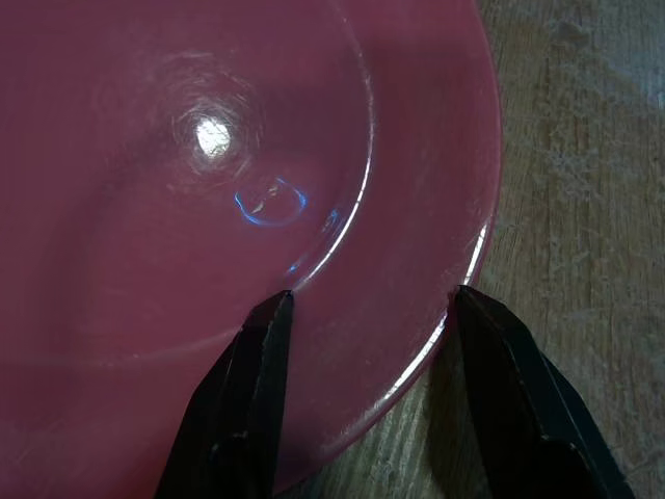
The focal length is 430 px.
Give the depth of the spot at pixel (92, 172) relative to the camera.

10.8 centimetres

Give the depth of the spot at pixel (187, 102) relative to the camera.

11.5 centimetres

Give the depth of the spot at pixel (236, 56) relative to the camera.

11.8 centimetres

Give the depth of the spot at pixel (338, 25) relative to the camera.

12.4 centimetres

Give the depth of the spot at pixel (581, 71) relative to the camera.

14.7 centimetres

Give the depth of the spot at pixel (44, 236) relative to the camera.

10.3 centimetres

